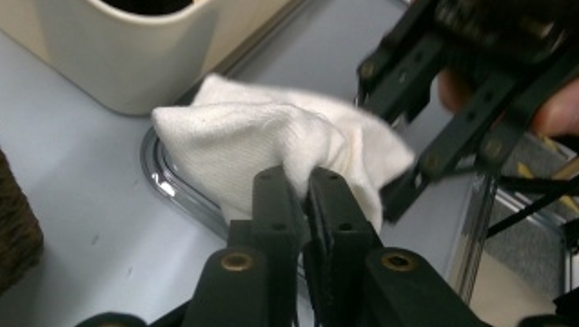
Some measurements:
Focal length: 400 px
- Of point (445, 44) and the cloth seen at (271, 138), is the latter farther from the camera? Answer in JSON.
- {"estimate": false}
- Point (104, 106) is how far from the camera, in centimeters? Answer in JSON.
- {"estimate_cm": 21.2}
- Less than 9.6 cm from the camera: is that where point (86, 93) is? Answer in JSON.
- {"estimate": false}
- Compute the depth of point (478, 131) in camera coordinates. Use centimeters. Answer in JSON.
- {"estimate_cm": 16.5}
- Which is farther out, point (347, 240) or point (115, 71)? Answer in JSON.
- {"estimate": "point (115, 71)"}
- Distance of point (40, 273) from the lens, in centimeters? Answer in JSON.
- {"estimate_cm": 16.0}
